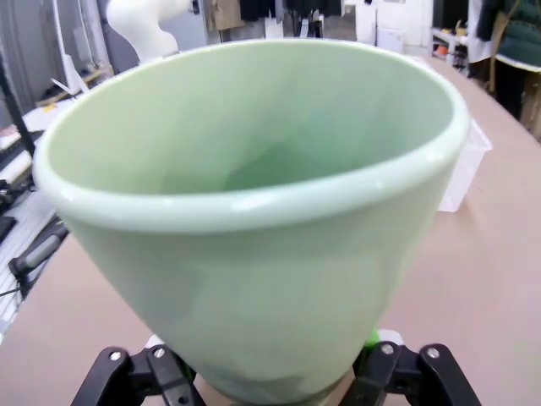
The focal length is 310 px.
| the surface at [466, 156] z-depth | 19.9 centimeters |
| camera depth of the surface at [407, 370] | 8.6 centimeters |
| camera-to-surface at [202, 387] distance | 15.8 centimeters |
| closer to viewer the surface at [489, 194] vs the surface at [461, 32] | the surface at [489, 194] |
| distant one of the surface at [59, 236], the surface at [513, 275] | the surface at [59, 236] |
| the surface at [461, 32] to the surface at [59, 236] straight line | 313.1 centimeters |
